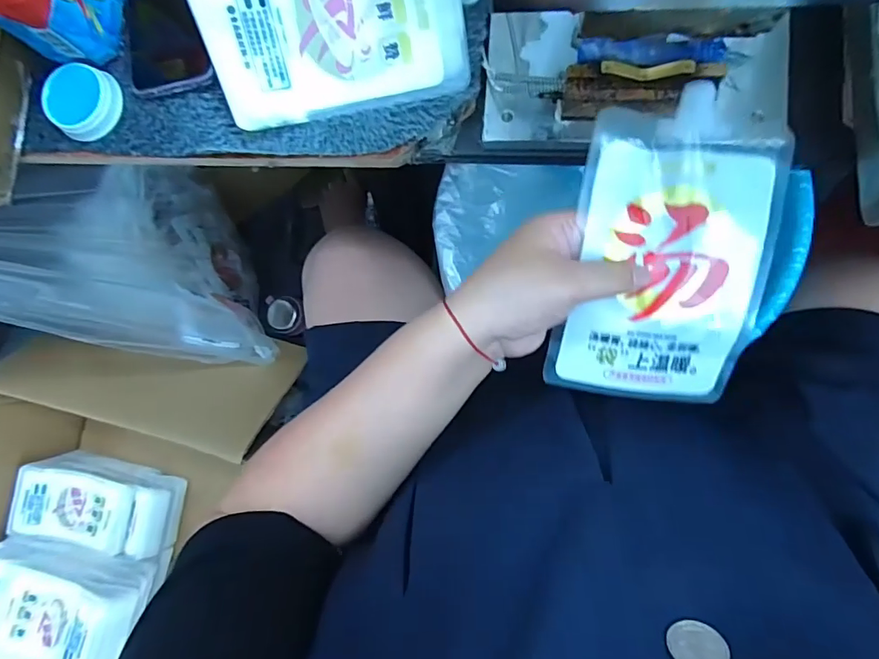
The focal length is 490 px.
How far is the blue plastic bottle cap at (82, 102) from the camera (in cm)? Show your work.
Edge pixels: (40, 102), (123, 102)
True size ≈ 7.1 cm
Size in pixels = 123 − 40 = 83 px
Distance from the camera = focal length × true size / size in pixels = 490 × 7.1 / 83 = 41.9 cm
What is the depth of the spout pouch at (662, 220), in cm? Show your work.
Edge pixels: (707, 82), (642, 398)
True size ≈ 21.2 cm
Size in pixels = √((707 − 642)² + (398 − 82)²) = 323 px
Distance from the camera = focal length × true size / size in pixels = 490 × 21.2 / 323 = 32.2 cm
